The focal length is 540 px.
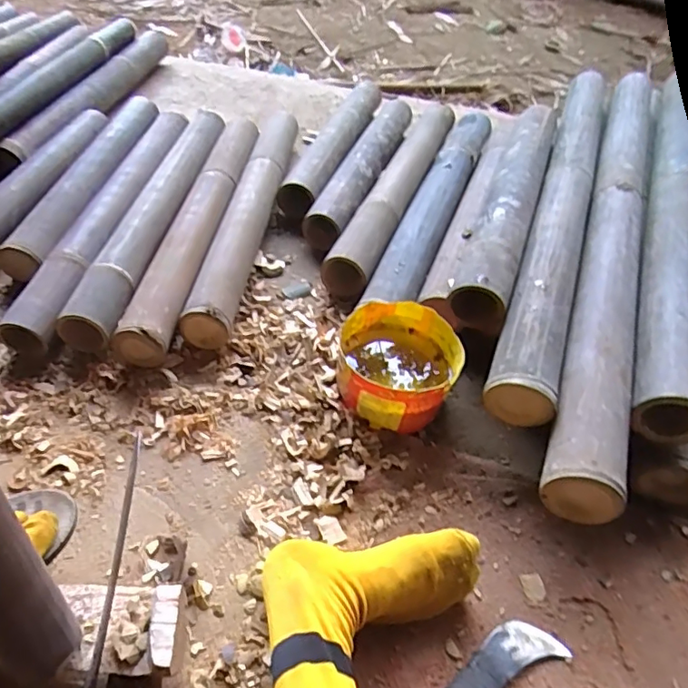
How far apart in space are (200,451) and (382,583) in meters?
0.27

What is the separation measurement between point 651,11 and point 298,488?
213.8 cm

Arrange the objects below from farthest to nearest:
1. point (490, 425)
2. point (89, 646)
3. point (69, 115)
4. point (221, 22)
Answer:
1. point (221, 22)
2. point (69, 115)
3. point (490, 425)
4. point (89, 646)

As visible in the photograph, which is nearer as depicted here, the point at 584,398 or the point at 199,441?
the point at 584,398

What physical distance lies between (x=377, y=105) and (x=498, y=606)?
92.9 centimetres

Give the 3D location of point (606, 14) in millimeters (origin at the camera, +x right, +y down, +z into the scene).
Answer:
(884, -1113, 1907)

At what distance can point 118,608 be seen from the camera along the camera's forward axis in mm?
457

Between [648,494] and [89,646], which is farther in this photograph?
[648,494]

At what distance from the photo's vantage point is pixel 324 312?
0.81 metres

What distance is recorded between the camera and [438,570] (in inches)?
20.29

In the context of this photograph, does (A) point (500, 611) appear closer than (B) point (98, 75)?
Yes

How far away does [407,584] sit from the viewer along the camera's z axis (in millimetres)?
500

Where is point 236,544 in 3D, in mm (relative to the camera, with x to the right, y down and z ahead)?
(-118, 219, 572)

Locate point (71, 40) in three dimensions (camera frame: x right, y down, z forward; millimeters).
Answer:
(-596, -660, 1138)

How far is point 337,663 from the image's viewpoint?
42.3 centimetres

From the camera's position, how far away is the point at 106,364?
0.68 m

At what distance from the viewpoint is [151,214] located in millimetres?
810

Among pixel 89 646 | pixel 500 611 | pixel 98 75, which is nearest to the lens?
pixel 89 646

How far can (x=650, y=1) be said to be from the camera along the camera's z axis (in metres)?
1.95

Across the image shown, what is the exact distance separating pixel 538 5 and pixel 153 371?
1.92 meters

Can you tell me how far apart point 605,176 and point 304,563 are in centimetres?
75.8

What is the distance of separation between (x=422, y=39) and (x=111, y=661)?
1.86 metres

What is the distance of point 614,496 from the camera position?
520mm
